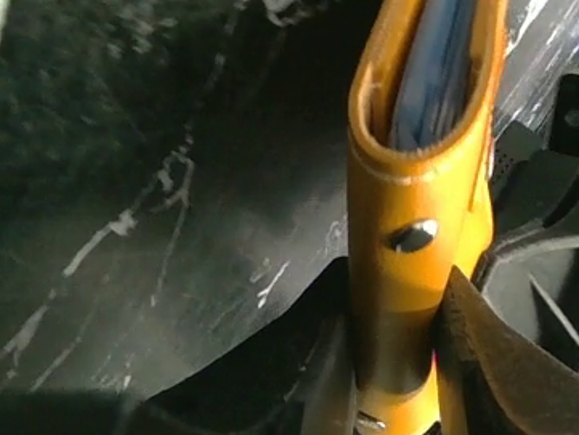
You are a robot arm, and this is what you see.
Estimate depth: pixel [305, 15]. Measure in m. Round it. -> Pixel [305, 15] has a depth from the camera of 0.11 metres.
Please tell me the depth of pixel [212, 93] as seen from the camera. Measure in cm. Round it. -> Seen from the camera, pixel [212, 93] lies at a depth of 10 centimetres.
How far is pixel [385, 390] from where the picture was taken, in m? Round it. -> The camera sees pixel [385, 390] at a depth of 0.13 metres.
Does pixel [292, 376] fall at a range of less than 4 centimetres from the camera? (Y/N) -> N.
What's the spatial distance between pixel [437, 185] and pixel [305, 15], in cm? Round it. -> Measured point to point, pixel [437, 185] and pixel [305, 15] are 4 centimetres apart.
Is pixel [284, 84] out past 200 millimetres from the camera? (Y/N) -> N.
